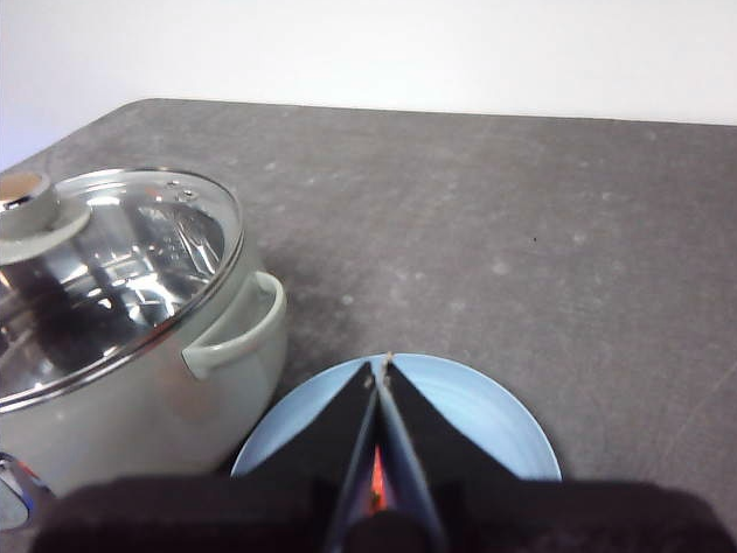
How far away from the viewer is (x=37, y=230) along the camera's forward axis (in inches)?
12.02

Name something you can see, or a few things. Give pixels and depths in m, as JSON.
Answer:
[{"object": "blue plate", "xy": [486, 421], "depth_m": 0.355}]

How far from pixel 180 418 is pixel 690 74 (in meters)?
0.67

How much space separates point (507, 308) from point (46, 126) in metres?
1.15

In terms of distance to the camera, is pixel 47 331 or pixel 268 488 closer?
pixel 268 488

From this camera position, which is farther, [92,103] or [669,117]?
[92,103]

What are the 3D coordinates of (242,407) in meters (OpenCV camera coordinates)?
(-0.079, 0.083, 0.334)

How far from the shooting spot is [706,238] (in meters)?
0.48

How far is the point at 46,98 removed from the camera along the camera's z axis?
111.1 cm

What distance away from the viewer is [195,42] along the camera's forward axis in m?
0.89

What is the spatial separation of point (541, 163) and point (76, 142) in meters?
0.72

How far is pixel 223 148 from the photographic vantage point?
30.43 inches

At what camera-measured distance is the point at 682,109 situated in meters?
0.65

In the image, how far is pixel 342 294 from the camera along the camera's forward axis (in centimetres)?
48.7

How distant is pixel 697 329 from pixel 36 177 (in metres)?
0.46

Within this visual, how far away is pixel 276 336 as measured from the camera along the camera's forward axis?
36.1 centimetres

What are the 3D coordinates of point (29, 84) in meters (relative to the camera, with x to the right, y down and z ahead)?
(-0.699, -0.398, 1.101)

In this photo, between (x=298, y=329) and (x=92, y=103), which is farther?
(x=92, y=103)
